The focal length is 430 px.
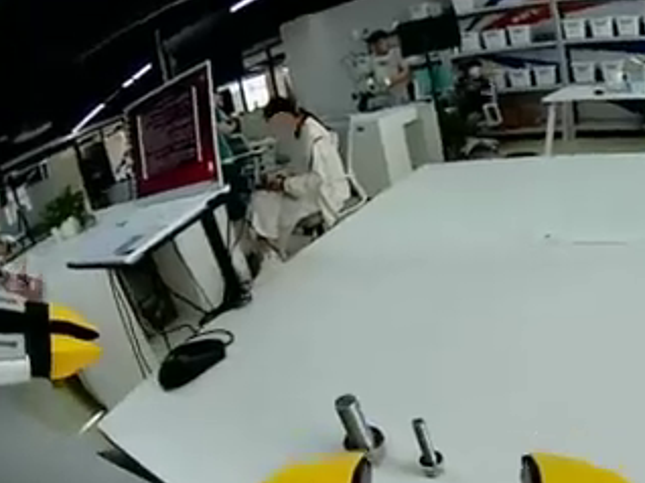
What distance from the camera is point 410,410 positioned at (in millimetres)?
384

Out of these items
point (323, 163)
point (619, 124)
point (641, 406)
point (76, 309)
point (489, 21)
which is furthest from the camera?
point (489, 21)

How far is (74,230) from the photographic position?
2868 millimetres

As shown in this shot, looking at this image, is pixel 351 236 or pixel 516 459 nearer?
pixel 516 459

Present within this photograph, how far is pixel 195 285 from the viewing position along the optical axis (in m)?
2.431

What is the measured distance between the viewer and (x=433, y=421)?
1.179 feet

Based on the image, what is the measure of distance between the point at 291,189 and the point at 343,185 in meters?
0.323

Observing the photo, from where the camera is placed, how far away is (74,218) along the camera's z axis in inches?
113.99

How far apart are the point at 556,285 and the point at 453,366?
0.654 feet

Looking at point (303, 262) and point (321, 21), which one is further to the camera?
point (321, 21)

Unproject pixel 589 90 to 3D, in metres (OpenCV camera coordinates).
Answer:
(1.981, -1.230, 2.697)

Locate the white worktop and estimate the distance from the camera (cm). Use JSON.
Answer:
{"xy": [623, 335], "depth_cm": 36.1}

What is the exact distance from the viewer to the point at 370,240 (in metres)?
0.854

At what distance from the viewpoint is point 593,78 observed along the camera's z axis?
415.9cm

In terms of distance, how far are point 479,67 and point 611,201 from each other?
5081mm

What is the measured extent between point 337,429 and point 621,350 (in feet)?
0.987

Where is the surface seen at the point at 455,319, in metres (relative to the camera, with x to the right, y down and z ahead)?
(0.162, 0.097, 0.503)

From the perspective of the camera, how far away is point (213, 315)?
73.3 centimetres
